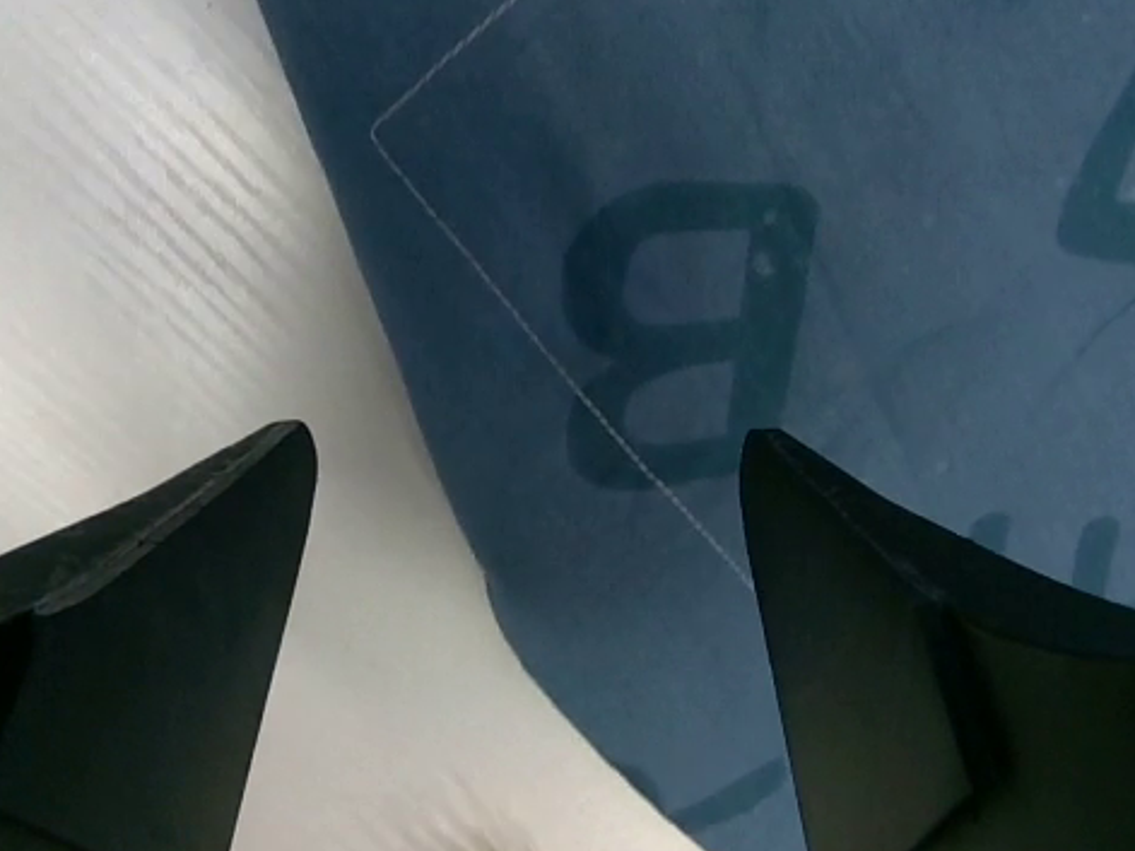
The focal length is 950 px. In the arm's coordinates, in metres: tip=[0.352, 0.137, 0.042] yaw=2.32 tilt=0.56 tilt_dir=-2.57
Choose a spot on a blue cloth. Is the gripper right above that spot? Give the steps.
Blue cloth: pixel (868, 100)
Where the gripper would land: (517, 396)
Gap right in the image ≈ 0.058 m
Gap up in the image ≈ 0.052 m
Image right, in the arm's axes = (cos(yaw), sin(yaw)) = (cos(2.32), sin(2.32)) = (-0.681, 0.732)
Image up, in the arm's axes = (-sin(yaw), cos(yaw)) = (-0.732, -0.681)
Move = gap right × image right + gap up × image up = 0.058 × (-0.681, 0.732) + 0.052 × (-0.732, -0.681) = (-0.078, 0.007) m
Goal = tip + move = (0.352, 0.137) + (-0.078, 0.007) = (0.274, 0.144) m
Length of the move = √((-0.078)² + 0.007²) = 0.078 m
Lined up (within 0.02 m)? 0.078 ≥ 0.02, so no
